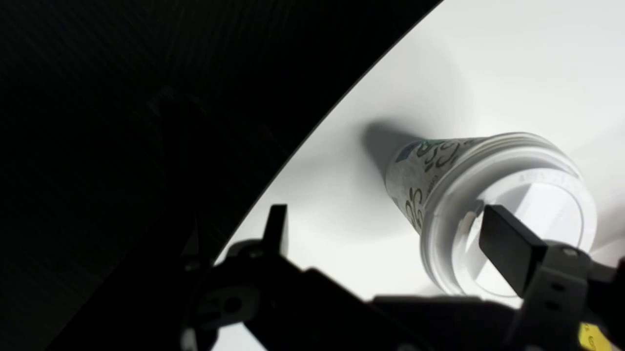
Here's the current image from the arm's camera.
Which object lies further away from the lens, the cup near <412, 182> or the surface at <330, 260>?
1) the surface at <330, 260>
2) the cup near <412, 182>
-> 1)
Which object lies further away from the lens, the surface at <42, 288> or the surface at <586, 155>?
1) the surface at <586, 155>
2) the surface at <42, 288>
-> 2)
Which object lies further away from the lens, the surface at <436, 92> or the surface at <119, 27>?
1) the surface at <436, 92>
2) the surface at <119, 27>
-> 2)
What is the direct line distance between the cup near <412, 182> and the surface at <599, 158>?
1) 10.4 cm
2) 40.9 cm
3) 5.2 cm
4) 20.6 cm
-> 4)
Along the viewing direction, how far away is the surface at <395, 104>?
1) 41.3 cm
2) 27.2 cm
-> 2)
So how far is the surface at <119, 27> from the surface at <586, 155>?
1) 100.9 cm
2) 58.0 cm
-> 1)
